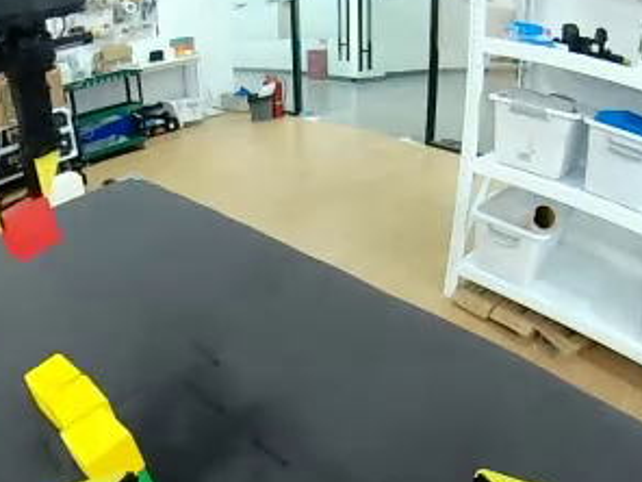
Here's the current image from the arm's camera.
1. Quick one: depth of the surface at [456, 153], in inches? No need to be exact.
Its depth is about 136 in.
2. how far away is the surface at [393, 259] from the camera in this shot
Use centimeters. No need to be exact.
Estimated at 203 cm.
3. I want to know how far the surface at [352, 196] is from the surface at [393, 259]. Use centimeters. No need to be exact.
Roughly 73 cm.
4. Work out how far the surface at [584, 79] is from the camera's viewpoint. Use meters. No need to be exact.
1.47 m or so.
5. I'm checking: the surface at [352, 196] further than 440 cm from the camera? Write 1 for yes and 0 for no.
0
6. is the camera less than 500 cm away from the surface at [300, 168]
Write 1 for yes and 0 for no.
1
